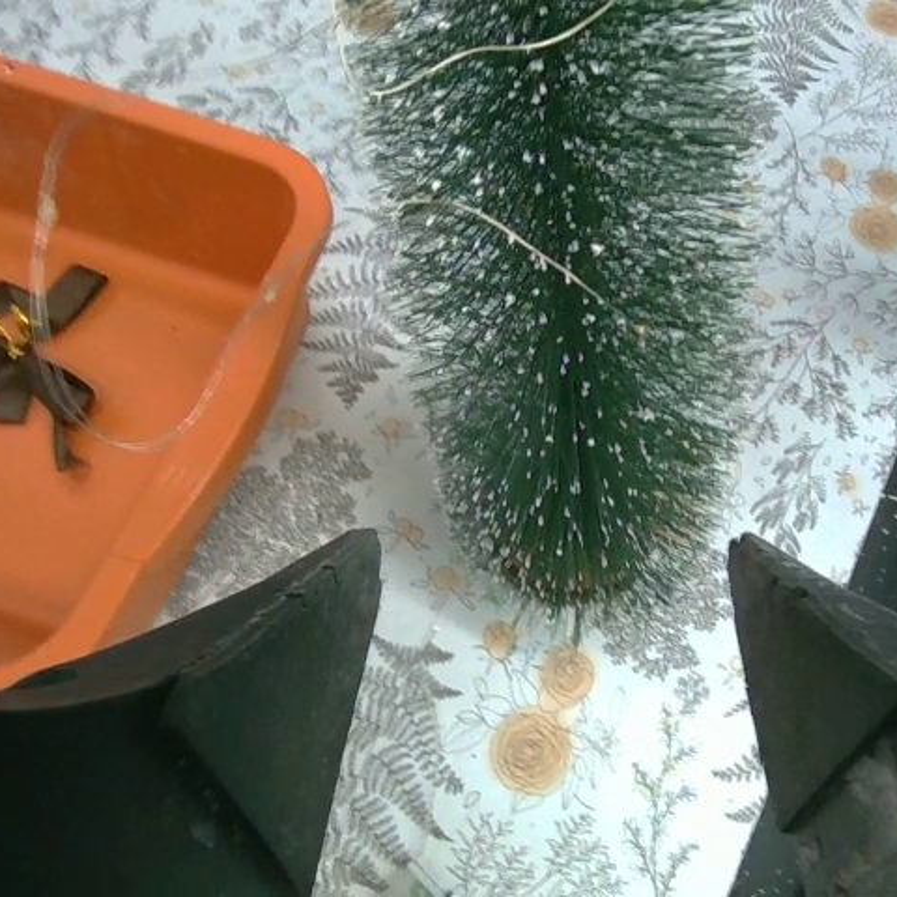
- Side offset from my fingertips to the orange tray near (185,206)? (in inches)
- left by 8.1 in
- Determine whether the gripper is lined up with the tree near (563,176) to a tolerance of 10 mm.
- no
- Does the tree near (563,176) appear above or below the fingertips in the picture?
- above
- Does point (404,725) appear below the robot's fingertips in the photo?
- yes
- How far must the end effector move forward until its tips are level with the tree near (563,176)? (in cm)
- 10.8 cm
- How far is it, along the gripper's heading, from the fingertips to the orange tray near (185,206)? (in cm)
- 27.9 cm
